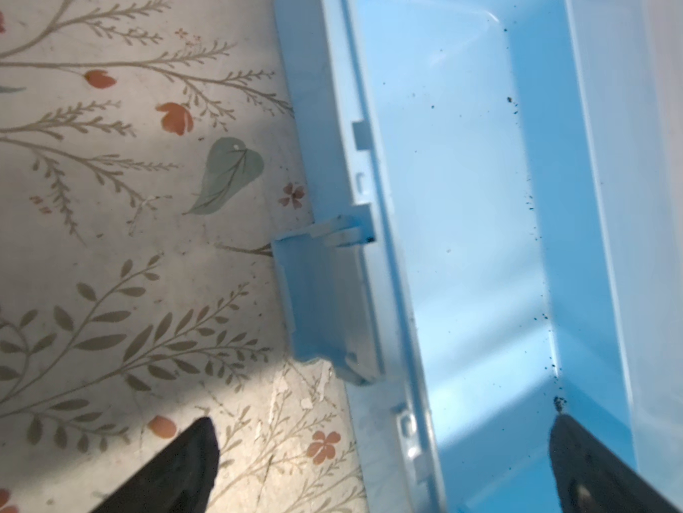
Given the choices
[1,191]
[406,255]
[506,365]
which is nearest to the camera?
[1,191]

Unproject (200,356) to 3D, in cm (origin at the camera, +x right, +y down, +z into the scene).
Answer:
(-5.2, 3.5, 13.7)

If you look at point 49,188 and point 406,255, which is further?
point 406,255

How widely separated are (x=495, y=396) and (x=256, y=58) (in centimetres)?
19.7

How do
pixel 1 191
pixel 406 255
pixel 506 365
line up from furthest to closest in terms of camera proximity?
pixel 506 365 > pixel 406 255 > pixel 1 191

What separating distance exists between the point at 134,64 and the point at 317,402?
14.1 centimetres

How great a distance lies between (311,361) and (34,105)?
0.125 meters

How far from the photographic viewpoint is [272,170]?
14.6 cm

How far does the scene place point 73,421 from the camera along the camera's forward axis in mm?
124

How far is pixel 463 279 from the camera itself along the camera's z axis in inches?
6.90

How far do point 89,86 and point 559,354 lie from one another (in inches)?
10.29

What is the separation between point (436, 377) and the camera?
0.556 ft

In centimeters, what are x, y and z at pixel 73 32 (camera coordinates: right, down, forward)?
(-9.0, -7.1, 12.4)

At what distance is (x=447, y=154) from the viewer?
0.173m

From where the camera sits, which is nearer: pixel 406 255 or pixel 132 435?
pixel 132 435

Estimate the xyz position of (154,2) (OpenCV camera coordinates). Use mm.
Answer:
(-68, -88, 132)

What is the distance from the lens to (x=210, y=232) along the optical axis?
138 mm

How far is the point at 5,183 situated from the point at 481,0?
21.9cm

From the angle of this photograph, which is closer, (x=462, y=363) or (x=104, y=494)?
(x=104, y=494)

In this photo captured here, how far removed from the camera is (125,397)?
0.129 metres

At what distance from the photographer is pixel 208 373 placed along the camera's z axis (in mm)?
138

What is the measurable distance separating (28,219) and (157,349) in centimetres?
5.5

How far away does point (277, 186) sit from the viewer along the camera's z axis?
0.147m
